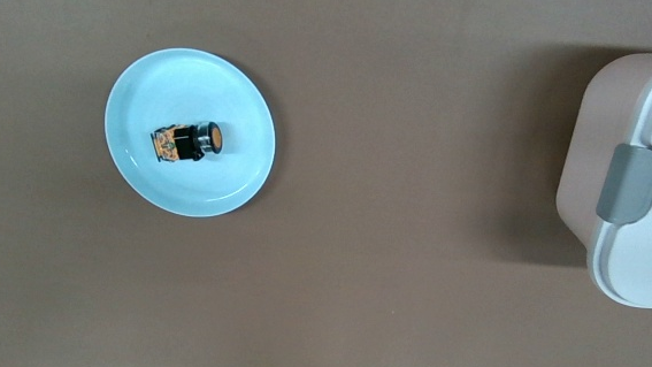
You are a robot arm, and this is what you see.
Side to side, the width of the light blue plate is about seven inches.
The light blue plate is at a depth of nineteen inches.
